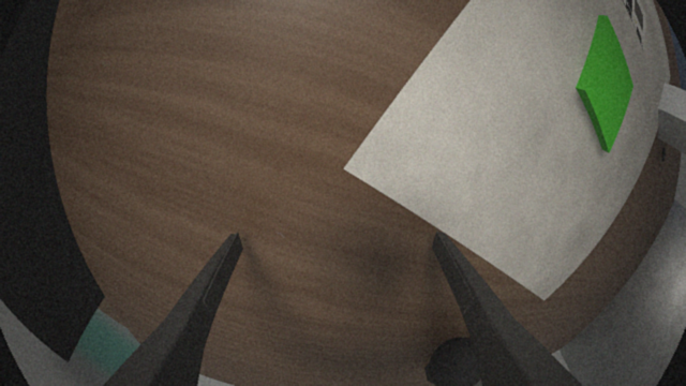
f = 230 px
[INFO] distance camera to the ball at column 455, row 364: 5 inches
[INFO] distance camera to pixel column 456, row 87: 3 inches
[INFO] distance camera to pixel column 416, row 88: 3 inches
[INFO] distance camera to pixel column 214, row 182: 3 inches
[INFO] distance camera to pixel column 326, row 240: 4 inches
[INFO] distance camera to pixel column 345, row 233: 4 inches
[INFO] distance from pixel column 416, row 88 to the ball at column 455, row 364: 8 inches
